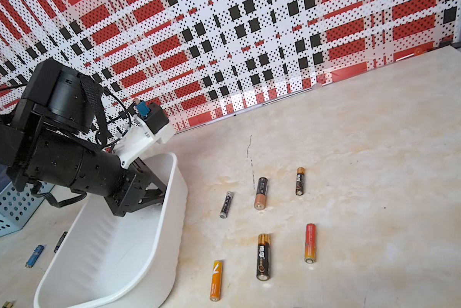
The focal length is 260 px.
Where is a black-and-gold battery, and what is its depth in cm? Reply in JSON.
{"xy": [264, 238], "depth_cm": 30.0}
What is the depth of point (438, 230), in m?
0.244
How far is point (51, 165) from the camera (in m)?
0.297
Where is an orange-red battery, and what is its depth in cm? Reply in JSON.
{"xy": [310, 239], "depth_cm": 27.8}
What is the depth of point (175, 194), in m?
0.358
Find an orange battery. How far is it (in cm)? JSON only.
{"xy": [218, 263], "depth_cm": 30.2}
